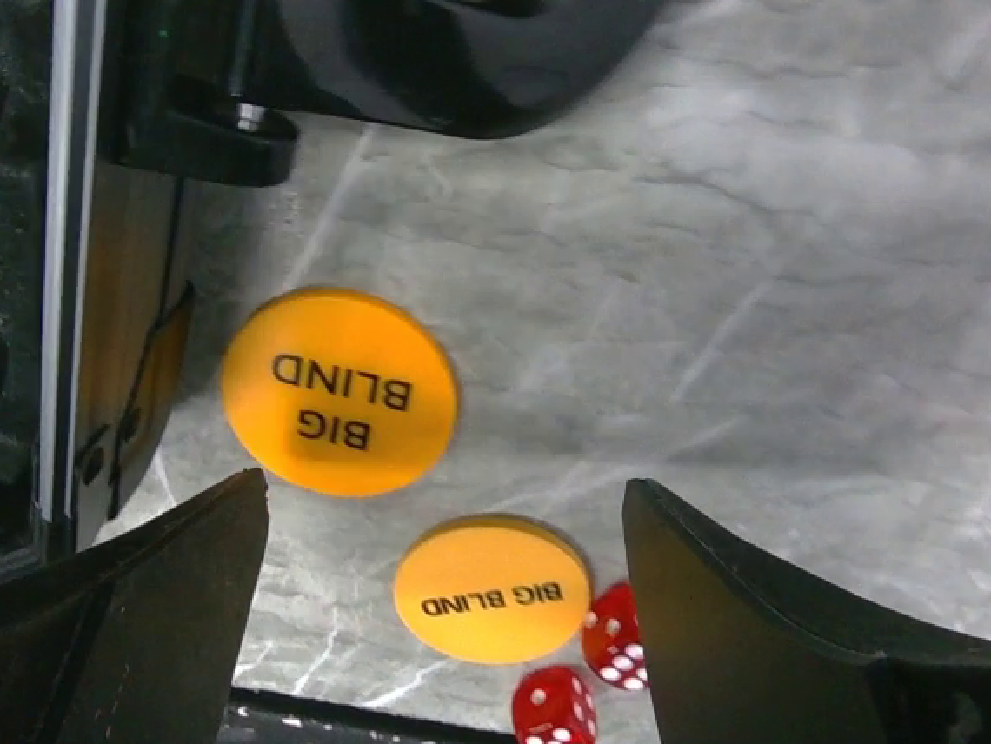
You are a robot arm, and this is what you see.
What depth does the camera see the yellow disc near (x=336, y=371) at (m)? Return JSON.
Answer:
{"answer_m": 0.153}
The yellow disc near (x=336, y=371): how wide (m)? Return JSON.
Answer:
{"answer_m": 0.049}
